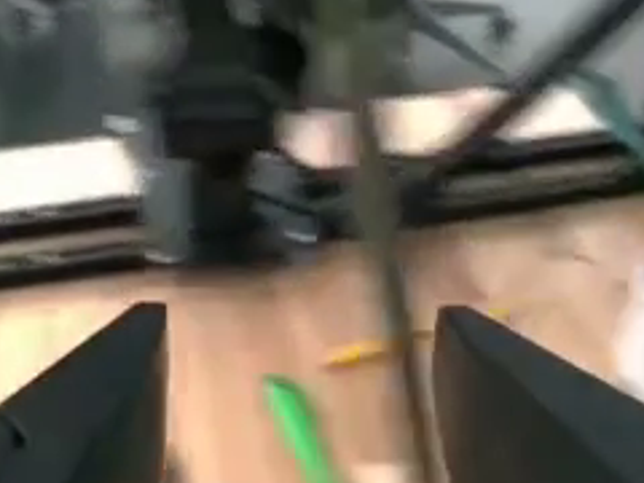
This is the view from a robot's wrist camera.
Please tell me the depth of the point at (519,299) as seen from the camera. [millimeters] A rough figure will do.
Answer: It's roughly 652 millimeters from the lens.
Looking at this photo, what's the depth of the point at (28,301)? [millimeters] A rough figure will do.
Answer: Roughly 638 millimeters.
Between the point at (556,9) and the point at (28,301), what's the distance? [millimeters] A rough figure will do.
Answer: Roughly 2606 millimeters in a straight line.
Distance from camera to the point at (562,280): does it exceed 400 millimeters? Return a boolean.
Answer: True
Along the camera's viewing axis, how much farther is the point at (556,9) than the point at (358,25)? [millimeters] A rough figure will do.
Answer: It's 2786 millimeters farther away.
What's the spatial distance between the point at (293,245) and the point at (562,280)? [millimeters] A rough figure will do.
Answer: Estimated: 201 millimeters.
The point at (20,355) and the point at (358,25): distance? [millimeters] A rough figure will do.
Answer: The distance is about 534 millimeters.
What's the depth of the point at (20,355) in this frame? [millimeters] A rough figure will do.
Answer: Maybe 598 millimeters.
